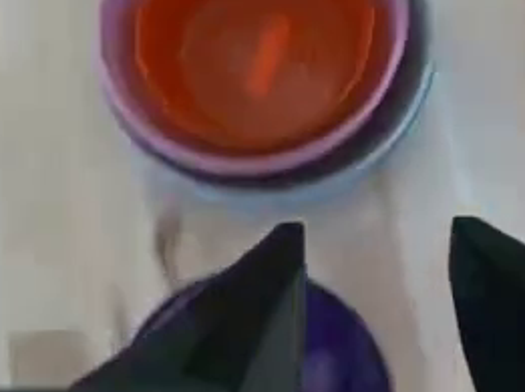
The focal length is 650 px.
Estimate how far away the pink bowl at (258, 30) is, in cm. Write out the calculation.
True size: about 15.0 cm
Opposite edges: (101, 30), (407, 30)
Apparent size = 407 - 101 = 306 px
Distance from the camera = focal length * true size / apparent size = 650 * 15.0 / 306 = 31.9 cm
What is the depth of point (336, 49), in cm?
35.6
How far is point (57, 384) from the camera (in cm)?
35.9
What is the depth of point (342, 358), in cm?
33.8
